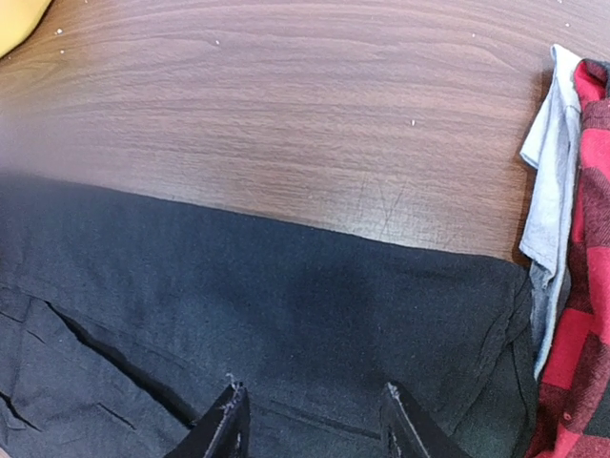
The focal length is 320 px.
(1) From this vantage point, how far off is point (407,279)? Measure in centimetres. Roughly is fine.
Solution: 14 cm
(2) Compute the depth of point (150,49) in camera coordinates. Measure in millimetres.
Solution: 212 mm
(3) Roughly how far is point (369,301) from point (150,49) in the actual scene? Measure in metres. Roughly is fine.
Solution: 0.25 m
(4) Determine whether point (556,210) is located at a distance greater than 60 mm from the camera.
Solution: Yes
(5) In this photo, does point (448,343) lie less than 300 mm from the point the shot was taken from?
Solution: Yes
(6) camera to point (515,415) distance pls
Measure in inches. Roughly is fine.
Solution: 4 in
